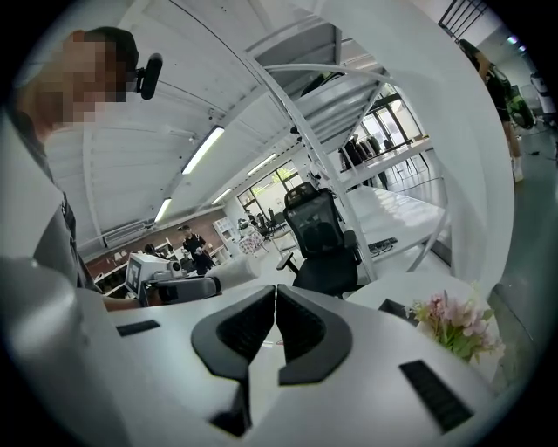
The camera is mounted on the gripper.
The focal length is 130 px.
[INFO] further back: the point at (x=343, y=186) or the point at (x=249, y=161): the point at (x=249, y=161)
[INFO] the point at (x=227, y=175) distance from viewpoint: 4.08 m
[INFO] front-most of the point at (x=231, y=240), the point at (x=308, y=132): the point at (x=308, y=132)
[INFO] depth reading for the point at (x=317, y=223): 1.18 m
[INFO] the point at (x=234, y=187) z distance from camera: 4.29 m
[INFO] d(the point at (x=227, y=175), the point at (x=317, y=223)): 3.87 m
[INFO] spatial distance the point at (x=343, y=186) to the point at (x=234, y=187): 4.32 m
